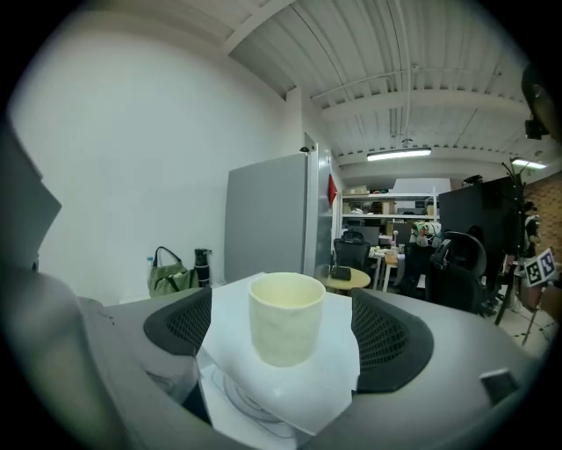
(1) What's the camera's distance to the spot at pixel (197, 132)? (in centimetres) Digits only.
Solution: 67.8
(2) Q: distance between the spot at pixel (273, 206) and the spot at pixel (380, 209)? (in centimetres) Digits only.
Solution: 324.3
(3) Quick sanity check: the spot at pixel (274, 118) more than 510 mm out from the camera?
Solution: Yep
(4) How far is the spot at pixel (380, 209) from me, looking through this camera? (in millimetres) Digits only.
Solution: 2752
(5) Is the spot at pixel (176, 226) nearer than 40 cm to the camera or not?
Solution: Nope
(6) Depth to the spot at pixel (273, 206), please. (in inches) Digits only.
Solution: 25.1
